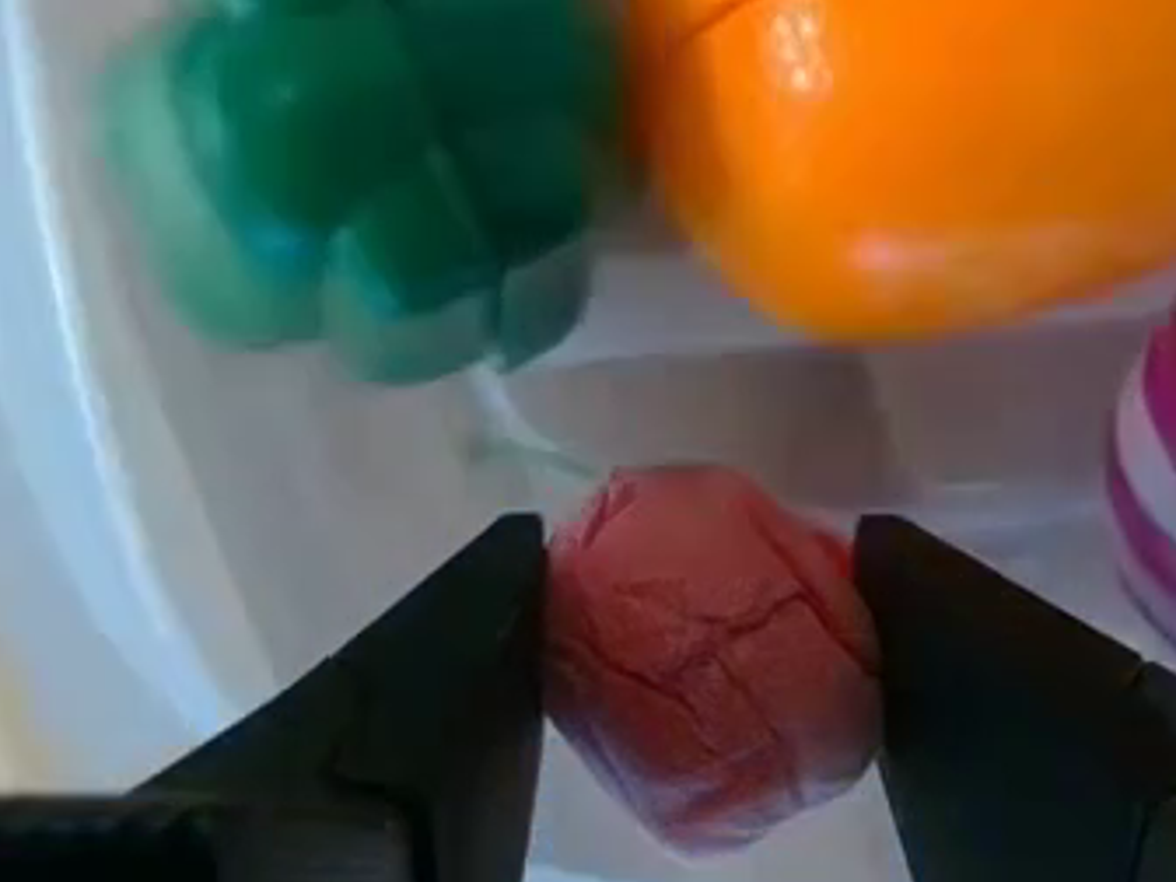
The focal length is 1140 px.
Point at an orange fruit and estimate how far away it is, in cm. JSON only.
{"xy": [978, 22], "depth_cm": 7.7}
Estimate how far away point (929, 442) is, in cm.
13.3
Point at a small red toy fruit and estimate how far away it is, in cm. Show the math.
Pixel: (708, 691)
Edge pixels: (712, 467), (712, 852)
Size in pixels = 852 - 467 = 385 px
True size ≈ 3.1 cm
Depth = focal length × true size / size in pixels = 1140 × 3.1 / 385 = 9.2 cm
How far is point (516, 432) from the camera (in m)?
0.141
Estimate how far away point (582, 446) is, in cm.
14.0
